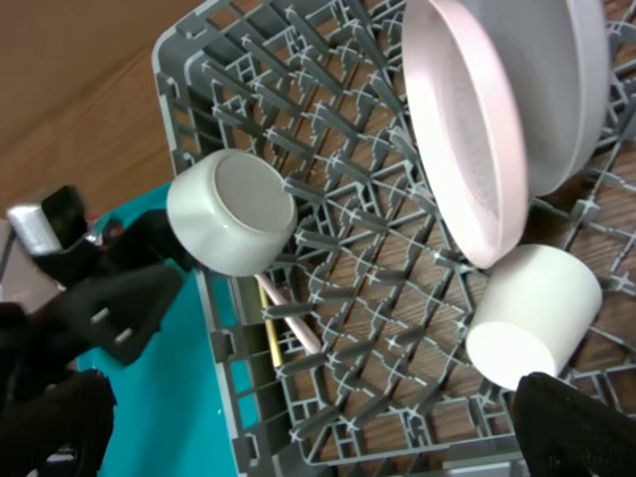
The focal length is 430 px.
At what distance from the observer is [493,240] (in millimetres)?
310

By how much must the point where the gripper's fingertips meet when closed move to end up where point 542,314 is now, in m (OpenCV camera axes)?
(0.142, 0.013, 0.175)

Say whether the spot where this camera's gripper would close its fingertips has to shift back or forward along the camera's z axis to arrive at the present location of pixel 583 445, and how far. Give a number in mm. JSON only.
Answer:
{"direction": "back", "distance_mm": 22}

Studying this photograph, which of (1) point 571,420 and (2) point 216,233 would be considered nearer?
(1) point 571,420

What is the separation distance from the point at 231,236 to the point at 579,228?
0.287 metres

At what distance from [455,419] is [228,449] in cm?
26.2

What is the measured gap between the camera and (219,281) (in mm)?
428

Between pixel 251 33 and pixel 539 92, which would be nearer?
pixel 539 92

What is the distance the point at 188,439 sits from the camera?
517 mm

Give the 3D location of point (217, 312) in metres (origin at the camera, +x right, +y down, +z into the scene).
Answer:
(-0.096, 0.071, 0.413)

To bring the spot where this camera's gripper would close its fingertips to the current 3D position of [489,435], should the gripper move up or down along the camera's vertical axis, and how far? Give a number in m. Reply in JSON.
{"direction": "down", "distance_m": 0.131}

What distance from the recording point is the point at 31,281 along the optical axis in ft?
2.011

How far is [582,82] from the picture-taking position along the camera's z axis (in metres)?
0.206

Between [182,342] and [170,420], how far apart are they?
3.87 inches

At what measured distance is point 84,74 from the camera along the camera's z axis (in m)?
0.651

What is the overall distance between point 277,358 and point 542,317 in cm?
25.7

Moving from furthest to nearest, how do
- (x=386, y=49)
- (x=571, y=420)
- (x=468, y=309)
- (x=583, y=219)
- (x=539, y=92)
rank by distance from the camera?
(x=386, y=49), (x=468, y=309), (x=583, y=219), (x=539, y=92), (x=571, y=420)

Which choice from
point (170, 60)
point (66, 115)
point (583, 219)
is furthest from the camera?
point (66, 115)

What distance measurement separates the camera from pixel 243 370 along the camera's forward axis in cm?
42.4

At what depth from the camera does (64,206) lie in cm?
31.5

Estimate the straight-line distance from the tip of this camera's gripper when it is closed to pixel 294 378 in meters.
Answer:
0.377

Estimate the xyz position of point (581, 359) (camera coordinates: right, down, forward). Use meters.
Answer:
(0.210, 0.097, 0.343)

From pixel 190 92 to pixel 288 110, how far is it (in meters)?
0.124

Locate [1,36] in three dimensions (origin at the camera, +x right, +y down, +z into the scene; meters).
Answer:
(-0.411, -0.263, 0.547)

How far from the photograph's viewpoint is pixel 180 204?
13.86 inches

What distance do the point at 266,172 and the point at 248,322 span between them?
152mm

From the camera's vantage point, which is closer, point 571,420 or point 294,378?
point 571,420
